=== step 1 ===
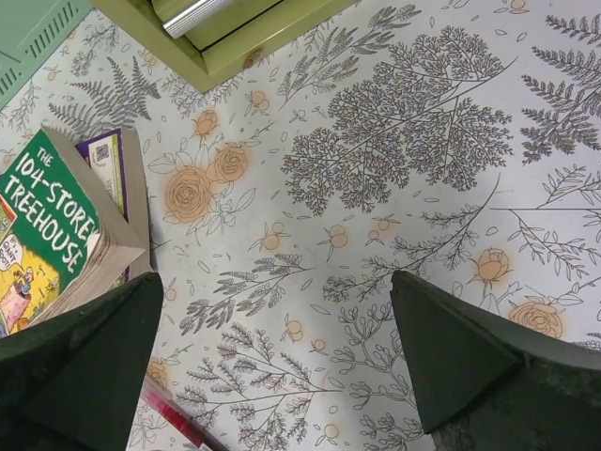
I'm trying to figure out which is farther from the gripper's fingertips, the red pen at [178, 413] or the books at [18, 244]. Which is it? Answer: The books.
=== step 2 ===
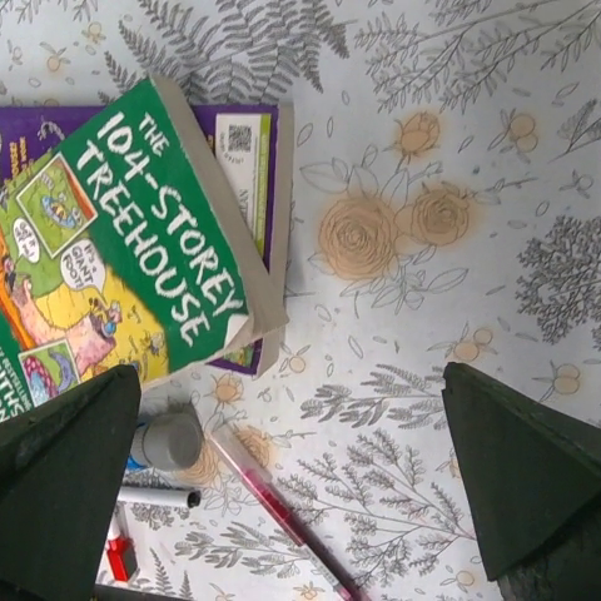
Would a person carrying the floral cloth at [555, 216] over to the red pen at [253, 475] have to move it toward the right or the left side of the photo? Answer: Left.
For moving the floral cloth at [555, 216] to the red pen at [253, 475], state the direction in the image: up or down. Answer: Down.
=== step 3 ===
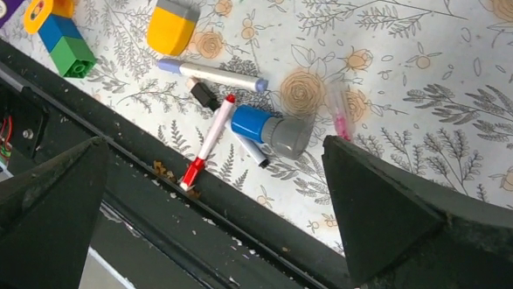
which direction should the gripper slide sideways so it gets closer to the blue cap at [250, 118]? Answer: Right.
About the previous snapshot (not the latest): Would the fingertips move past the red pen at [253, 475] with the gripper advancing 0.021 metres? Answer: No.
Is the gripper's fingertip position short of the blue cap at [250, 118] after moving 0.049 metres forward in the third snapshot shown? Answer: Yes.
